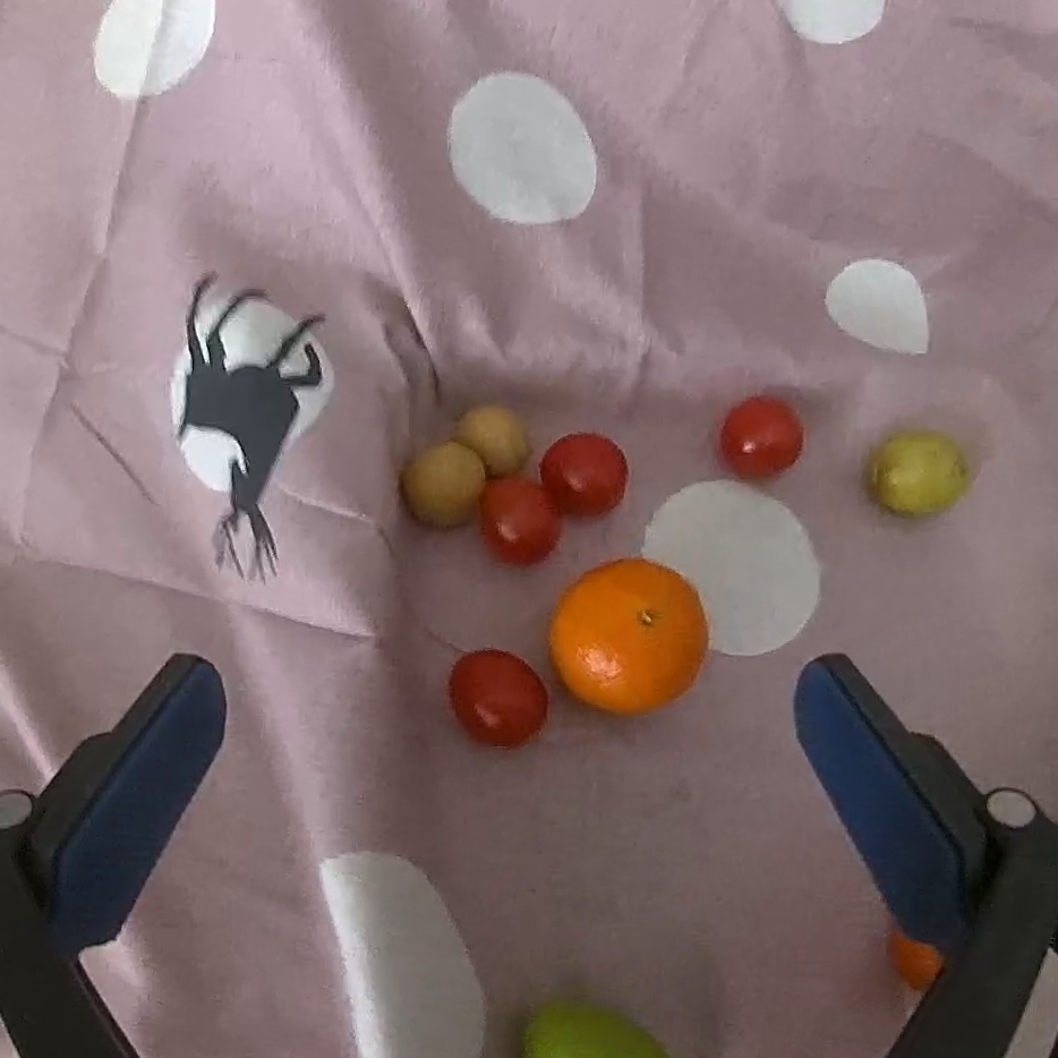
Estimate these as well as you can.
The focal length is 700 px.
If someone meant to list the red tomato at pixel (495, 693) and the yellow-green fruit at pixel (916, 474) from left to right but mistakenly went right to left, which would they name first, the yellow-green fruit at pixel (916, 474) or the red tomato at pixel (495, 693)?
the yellow-green fruit
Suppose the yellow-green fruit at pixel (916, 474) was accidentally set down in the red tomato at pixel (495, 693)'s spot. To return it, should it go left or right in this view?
right
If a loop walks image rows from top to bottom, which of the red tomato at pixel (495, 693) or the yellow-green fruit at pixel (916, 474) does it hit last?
the red tomato
